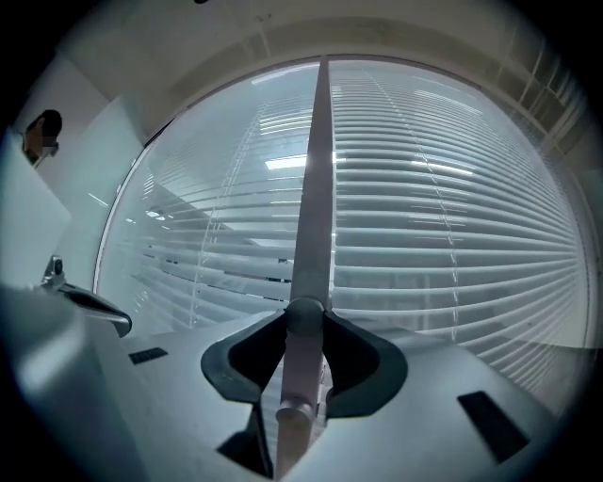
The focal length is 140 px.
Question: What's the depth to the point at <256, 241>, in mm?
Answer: approximately 174 mm

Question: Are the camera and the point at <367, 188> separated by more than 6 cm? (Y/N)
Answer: Y

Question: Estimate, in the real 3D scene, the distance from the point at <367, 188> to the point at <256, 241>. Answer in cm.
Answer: approximately 14.9 cm

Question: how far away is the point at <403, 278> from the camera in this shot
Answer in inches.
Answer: approximately 4.5 in

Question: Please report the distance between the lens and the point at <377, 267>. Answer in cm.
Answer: approximately 12.3 cm

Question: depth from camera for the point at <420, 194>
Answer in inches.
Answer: approximately 5.4 in

